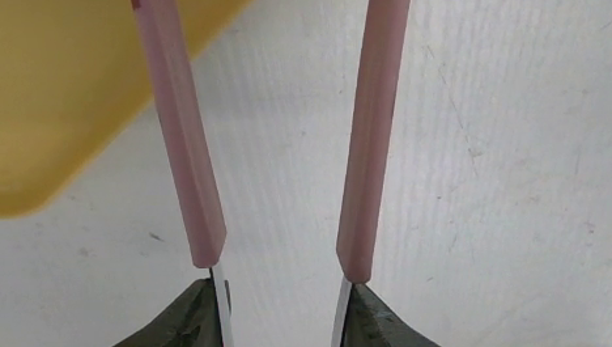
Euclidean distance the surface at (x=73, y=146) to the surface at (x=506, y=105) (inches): 6.0
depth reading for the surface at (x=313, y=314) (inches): 11.0
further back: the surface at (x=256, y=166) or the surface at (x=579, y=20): surface at (x=256, y=166)
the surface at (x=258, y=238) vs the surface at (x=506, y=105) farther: surface at (x=258, y=238)
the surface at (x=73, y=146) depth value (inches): 8.0
